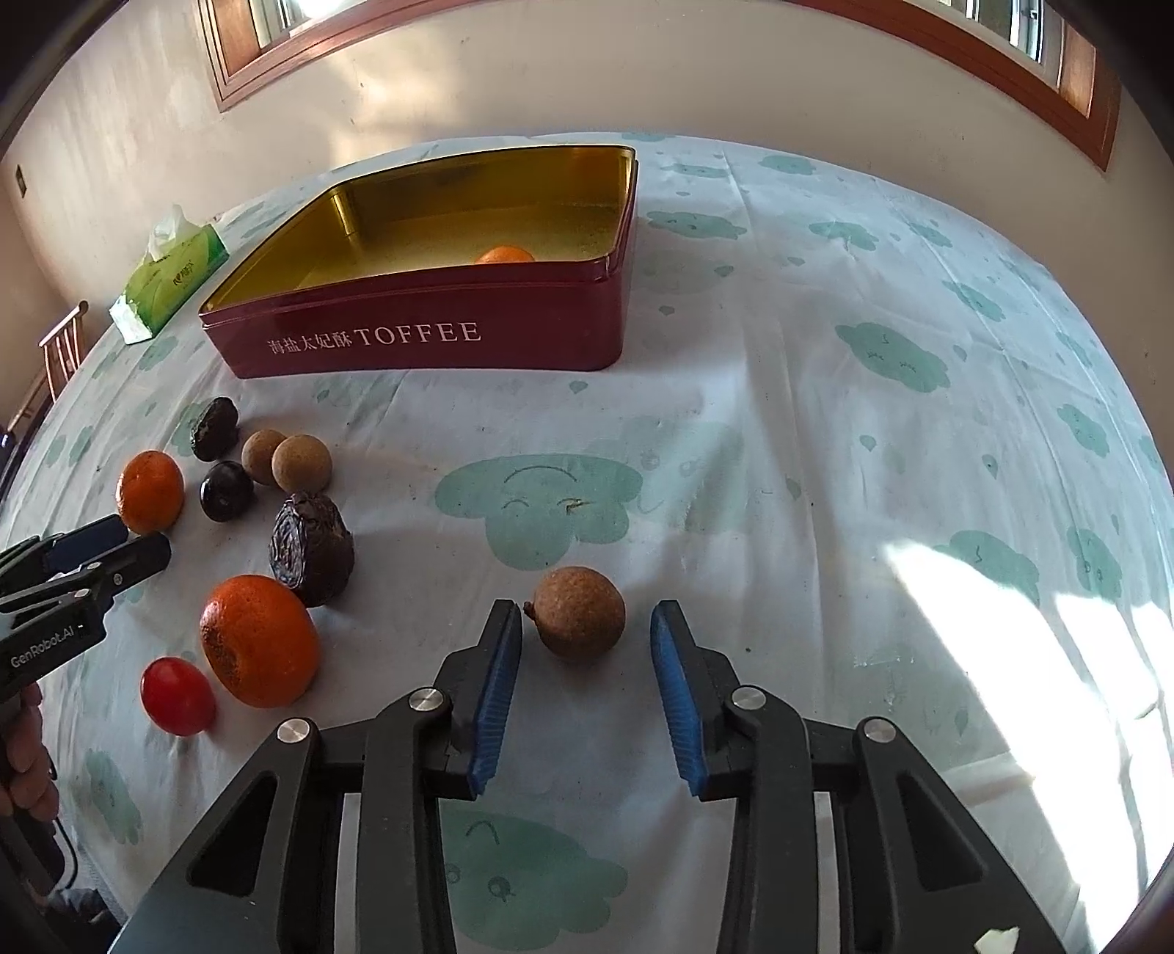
**Question:** Work out how far the brown round fruit seen at column 579, row 612 is from the camera's viewpoint.
**Answer:** 0.110 m.

**Question:** Work out how far the red toffee tin seen at column 440, row 337 is from the camera's viewpoint.
**Answer:** 0.174 m.

**Question:** Would you mind estimating how wide the brown round fruit seen at column 579, row 612 is?
**Answer:** 0.024 m.

